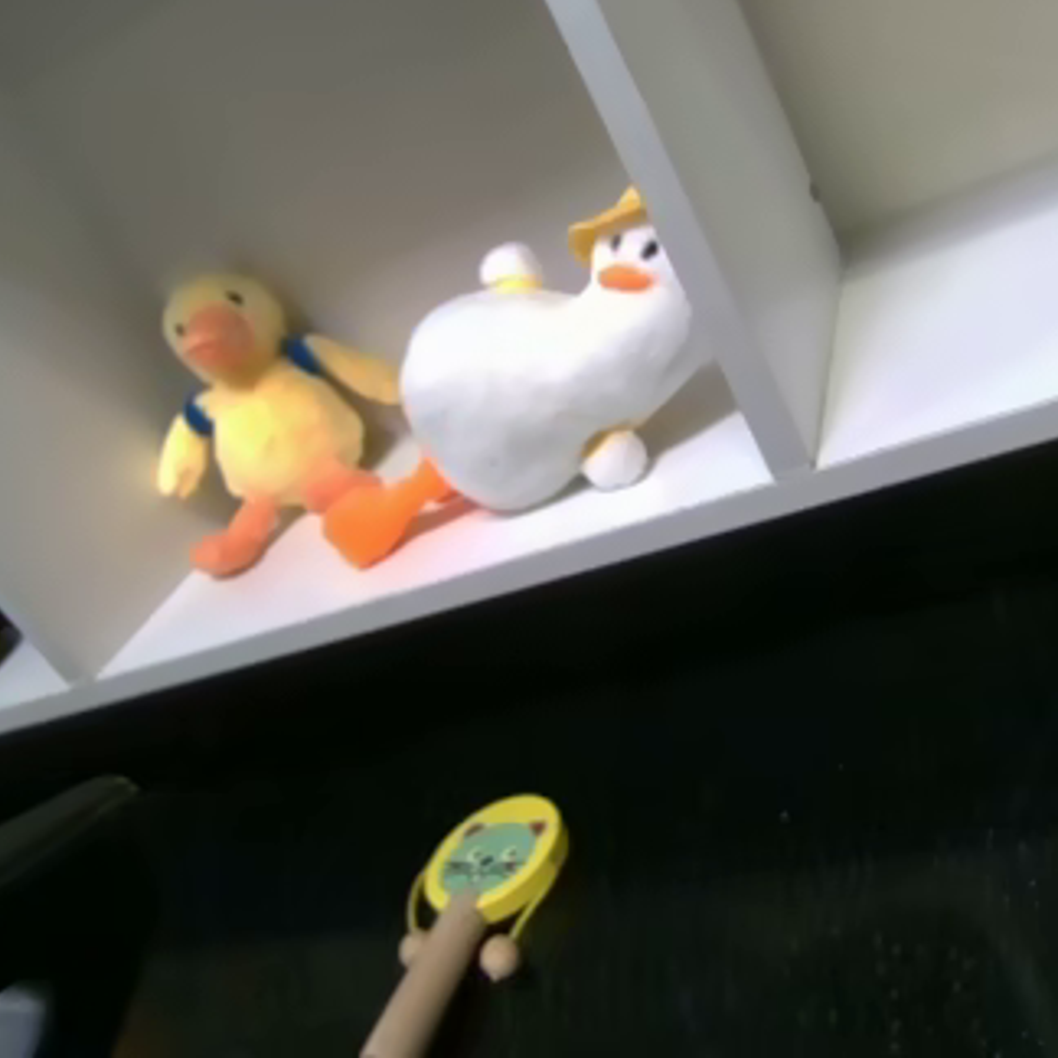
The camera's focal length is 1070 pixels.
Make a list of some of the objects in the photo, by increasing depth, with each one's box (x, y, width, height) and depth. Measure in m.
- yellow rattle drum: [362, 794, 206, 264]; 0.340 m
- white duck plush toy: [327, 189, 375, 376]; 0.344 m
- white shelf: [98, 372, 673, 317]; 0.403 m
- yellow duck plush toy: [157, 274, 241, 304]; 0.457 m

